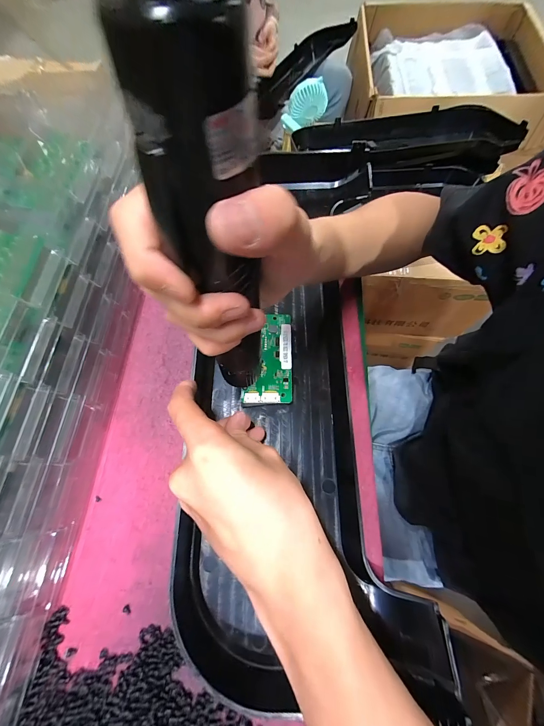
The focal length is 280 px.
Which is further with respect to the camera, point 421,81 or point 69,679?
point 421,81

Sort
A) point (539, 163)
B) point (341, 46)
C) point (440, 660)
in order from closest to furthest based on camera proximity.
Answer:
1. point (440, 660)
2. point (539, 163)
3. point (341, 46)

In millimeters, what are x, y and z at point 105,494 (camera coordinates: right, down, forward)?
(-148, 117, 252)

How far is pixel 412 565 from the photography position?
0.409 m

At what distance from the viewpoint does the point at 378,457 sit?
0.452m

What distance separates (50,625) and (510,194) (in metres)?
0.494

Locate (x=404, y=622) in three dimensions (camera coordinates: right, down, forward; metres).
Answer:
(0.097, 0.189, 0.208)

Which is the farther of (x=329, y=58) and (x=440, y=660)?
(x=329, y=58)

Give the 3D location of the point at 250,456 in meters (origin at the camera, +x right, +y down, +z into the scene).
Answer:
(-0.013, 0.055, 0.166)

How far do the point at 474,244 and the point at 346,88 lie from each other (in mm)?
1169

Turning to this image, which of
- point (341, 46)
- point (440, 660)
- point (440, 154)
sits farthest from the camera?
point (341, 46)

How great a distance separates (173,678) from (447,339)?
0.928 meters

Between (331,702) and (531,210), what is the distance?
13.40 inches

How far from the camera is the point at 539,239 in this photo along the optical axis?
0.757 ft

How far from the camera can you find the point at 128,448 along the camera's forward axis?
0.266 metres

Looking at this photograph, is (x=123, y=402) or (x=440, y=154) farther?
(x=440, y=154)

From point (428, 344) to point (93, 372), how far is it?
35.26 inches

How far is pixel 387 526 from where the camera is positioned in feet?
1.378

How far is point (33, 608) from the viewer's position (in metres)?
0.205

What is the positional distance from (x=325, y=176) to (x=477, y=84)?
3.989 feet

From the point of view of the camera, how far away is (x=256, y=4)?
0.960 metres

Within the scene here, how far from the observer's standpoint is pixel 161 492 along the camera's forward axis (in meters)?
0.253

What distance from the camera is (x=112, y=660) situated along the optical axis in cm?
21.1
